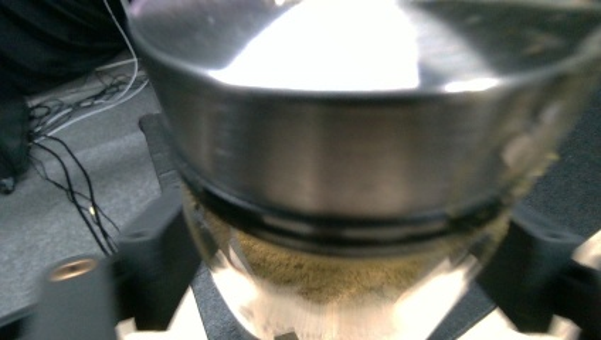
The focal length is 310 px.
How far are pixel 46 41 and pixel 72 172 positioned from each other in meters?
0.733

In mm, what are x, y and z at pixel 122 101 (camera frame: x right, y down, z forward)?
(-982, -381, 1685)

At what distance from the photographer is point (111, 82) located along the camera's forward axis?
5.852 feet

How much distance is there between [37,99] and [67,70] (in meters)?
0.240

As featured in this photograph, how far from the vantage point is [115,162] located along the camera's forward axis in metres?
1.356

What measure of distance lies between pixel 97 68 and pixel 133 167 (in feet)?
2.587

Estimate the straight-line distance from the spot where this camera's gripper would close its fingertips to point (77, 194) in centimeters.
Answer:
145.3

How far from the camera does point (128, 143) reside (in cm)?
143.9

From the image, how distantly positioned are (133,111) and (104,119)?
0.147 metres

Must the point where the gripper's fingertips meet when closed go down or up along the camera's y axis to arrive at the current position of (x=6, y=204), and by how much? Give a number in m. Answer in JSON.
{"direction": "down", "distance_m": 0.129}

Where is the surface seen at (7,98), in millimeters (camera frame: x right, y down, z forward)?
(-1402, -344, 1464)

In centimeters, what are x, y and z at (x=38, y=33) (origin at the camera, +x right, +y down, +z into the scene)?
(-127.3, -66.7, 148.6)

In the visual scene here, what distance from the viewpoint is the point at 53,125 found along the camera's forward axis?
1.554 meters

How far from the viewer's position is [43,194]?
4.086ft

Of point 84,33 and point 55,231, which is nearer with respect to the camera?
point 55,231

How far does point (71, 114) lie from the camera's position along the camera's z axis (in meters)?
1.611

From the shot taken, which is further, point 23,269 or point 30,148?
point 30,148

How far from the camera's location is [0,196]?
1.242m

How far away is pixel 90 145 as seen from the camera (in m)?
1.441

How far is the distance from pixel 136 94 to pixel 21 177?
2.237ft

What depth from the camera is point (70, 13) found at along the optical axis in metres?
1.483

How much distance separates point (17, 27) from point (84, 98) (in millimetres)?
395

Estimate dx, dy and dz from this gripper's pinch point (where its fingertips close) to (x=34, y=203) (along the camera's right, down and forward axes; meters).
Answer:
(-1.070, 0.124, 1.102)
